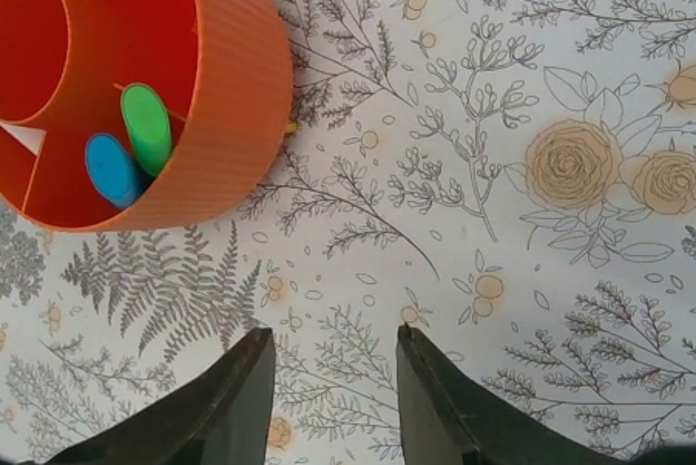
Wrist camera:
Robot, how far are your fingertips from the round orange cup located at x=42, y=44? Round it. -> 22 centimeters
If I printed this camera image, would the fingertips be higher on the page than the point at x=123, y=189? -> no
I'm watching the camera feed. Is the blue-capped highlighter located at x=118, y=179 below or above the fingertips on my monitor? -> above
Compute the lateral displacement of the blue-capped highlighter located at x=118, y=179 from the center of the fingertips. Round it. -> left: 8 centimeters
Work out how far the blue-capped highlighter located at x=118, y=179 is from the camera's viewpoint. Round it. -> 23 centimeters
